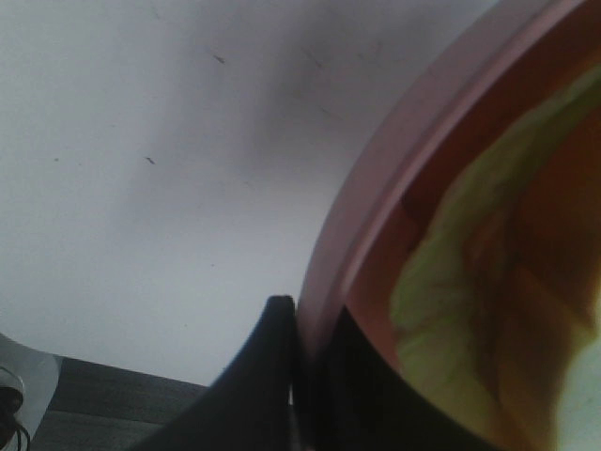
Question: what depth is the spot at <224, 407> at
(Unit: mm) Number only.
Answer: 70

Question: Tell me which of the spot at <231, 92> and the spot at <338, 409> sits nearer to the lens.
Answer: spot at <338, 409>

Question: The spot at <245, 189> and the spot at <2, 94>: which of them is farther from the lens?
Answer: spot at <245, 189>

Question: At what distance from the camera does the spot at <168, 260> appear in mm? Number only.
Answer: 230

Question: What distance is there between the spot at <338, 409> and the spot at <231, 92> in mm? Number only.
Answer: 165

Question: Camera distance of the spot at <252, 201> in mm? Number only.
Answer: 232

